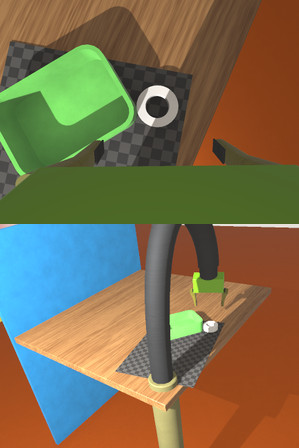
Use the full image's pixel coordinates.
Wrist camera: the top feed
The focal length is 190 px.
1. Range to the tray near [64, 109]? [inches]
Roughly 10.6 in.
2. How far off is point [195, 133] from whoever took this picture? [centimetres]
It's roughly 26.7 cm from the lens.
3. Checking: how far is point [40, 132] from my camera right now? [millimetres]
Approximately 268 mm.
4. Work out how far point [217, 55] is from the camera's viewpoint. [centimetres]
Close to 27.1 cm.
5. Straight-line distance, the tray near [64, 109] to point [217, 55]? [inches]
Roughly 9.3 in.
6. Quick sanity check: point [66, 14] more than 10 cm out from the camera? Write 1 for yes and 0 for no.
1
